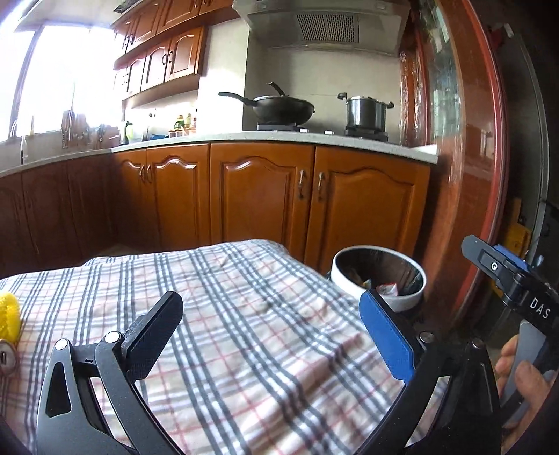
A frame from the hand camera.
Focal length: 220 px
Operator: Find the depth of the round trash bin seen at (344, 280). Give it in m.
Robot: 0.352 m.
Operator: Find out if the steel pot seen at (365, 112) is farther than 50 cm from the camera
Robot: Yes.
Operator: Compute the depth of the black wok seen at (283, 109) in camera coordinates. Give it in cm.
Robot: 89.9 cm.
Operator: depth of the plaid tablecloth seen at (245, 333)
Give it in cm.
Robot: 26.6 cm.
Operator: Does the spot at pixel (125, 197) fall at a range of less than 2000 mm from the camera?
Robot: Yes.
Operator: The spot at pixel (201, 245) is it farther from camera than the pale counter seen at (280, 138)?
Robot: Yes.
